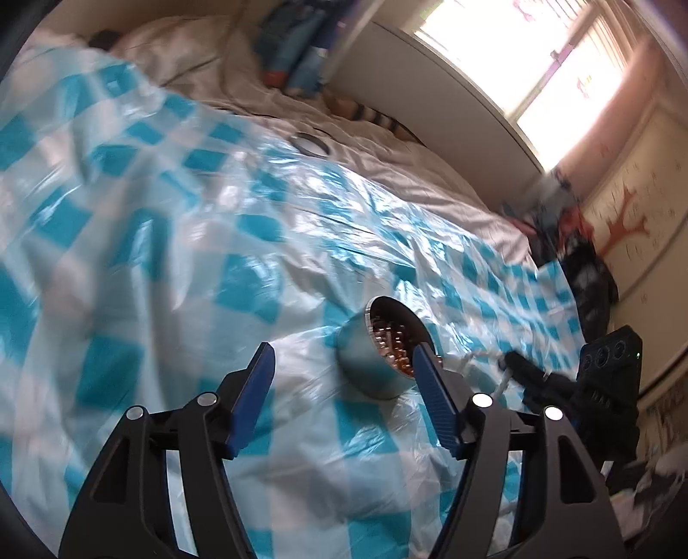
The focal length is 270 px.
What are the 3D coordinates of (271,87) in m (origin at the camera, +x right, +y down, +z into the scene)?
(-0.188, -0.512, 0.553)

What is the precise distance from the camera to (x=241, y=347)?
0.178 meters

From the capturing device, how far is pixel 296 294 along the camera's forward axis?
24.3cm

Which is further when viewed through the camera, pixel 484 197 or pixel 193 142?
pixel 484 197

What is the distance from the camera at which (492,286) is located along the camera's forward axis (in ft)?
1.933

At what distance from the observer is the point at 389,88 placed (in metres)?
0.780

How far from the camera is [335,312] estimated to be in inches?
10.85

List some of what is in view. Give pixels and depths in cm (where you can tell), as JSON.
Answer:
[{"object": "small round metal lid", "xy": [311, 143], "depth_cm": 55.5}, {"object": "round metal tin", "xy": [373, 360], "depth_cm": 22.0}, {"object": "wardrobe", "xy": [637, 207]}, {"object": "blue-and-white checked plastic sheet", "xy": [172, 267], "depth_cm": 17.1}]

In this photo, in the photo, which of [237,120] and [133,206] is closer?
[133,206]

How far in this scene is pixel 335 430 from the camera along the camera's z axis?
0.602 ft

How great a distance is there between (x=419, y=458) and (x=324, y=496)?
0.101 meters

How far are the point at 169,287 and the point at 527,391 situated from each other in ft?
0.950

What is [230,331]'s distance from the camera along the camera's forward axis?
0.585 ft

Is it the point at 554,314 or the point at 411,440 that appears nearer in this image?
the point at 411,440

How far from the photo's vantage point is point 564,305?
2.230 ft

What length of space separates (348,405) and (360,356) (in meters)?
0.046

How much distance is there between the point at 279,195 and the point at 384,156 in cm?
46.3

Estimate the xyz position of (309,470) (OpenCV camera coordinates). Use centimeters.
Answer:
(-2.2, 13.0, 14.6)
